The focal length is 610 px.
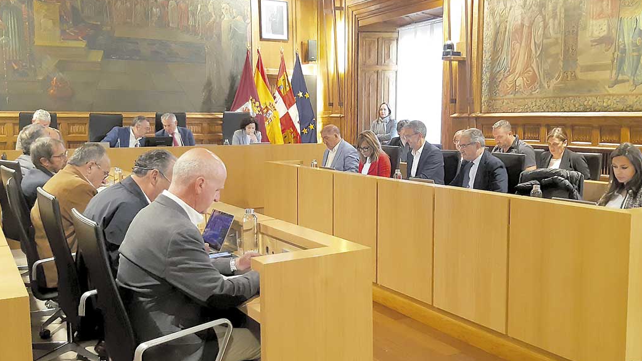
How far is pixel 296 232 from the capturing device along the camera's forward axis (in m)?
2.88

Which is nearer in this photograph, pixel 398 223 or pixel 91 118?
pixel 398 223

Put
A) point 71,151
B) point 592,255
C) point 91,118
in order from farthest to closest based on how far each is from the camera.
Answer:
point 91,118 → point 71,151 → point 592,255

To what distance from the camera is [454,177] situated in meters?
5.93

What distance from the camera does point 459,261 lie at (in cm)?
398

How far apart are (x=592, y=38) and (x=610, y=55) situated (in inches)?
13.7

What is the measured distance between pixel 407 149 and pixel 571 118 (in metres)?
2.23

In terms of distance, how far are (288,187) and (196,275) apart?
12.6ft

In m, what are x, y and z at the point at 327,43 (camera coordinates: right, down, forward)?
(0.14, -2.78, 12.31)

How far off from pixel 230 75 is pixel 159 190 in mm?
8546

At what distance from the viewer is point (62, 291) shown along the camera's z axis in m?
3.17

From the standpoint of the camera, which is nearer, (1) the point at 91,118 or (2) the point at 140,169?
(2) the point at 140,169

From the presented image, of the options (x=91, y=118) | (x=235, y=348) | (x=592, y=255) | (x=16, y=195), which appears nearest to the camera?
(x=235, y=348)

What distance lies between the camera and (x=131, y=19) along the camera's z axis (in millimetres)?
10730

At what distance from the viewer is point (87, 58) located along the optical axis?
10409mm

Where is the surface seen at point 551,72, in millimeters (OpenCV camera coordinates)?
(3086, -1444, 8026)

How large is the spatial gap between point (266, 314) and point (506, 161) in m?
3.49

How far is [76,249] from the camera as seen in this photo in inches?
146

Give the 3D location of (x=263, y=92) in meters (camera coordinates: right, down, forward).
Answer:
(-1.07, -1.62, 11.25)

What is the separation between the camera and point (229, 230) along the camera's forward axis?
3.20m

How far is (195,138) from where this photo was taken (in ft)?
37.7

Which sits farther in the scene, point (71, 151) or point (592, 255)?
point (71, 151)

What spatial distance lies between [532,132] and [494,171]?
3.71m
